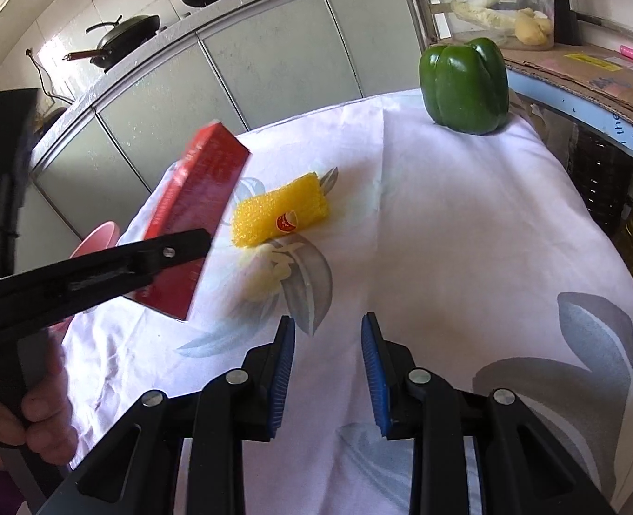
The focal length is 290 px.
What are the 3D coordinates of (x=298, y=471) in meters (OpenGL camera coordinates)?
(-0.009, -0.098, -0.104)

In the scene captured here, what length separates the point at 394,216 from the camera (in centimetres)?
18.9

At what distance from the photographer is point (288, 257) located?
201 millimetres

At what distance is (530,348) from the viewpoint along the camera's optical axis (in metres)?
0.099

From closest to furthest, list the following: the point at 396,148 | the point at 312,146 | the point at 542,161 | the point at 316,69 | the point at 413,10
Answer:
1. the point at 542,161
2. the point at 396,148
3. the point at 312,146
4. the point at 413,10
5. the point at 316,69

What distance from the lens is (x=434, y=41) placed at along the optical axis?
358 mm

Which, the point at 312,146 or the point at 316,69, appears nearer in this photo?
the point at 312,146

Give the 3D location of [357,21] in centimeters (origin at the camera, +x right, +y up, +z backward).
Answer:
(12.2, 73.8, -66.7)

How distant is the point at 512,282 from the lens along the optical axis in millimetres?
123

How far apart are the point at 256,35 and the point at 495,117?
76.2cm

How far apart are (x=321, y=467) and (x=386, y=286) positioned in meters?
0.101

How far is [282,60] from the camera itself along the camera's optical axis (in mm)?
709

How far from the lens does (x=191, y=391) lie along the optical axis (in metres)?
0.154

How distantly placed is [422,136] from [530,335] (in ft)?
0.665

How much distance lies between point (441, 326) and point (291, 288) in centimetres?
9.5

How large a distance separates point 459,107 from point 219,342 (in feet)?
0.852

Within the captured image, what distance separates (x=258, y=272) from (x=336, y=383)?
0.102 meters

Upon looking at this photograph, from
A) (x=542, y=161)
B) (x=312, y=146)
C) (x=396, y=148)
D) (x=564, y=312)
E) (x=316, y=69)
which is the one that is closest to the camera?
(x=564, y=312)

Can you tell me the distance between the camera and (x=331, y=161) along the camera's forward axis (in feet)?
0.866

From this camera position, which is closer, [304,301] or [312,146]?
[304,301]

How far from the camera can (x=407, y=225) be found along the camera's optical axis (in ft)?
0.586

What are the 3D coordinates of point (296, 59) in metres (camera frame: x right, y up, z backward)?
(-0.068, 0.597, -0.718)

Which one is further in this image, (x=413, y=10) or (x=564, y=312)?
(x=413, y=10)
